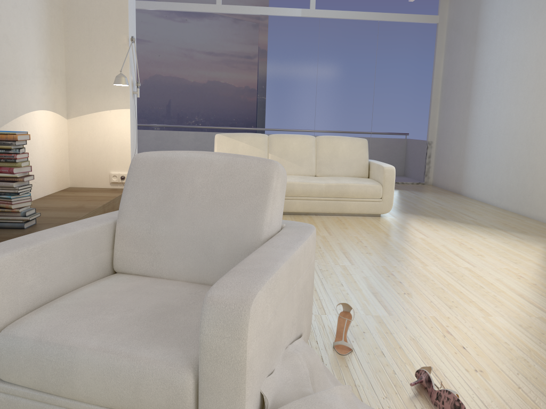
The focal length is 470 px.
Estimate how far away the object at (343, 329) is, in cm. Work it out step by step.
Edges: (344, 302), (342, 355)
Physical span ~ 23.9 cm
Span in the image = sqrt((344 - 342)**2 + (355 - 302)**2) = 53 px
Distance from the camera = focal length * physical span / span in the image = 470 * 23.9 / 53 = 211.9 cm
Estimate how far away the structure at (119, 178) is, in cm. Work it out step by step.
Edges: (109, 175), (126, 175)
Physical span ~ 20.5 cm
Span in the image = 126 - 109 = 17 px
Distance from the camera = focal length * physical span / span in the image = 470 * 20.5 / 17 = 566.8 cm
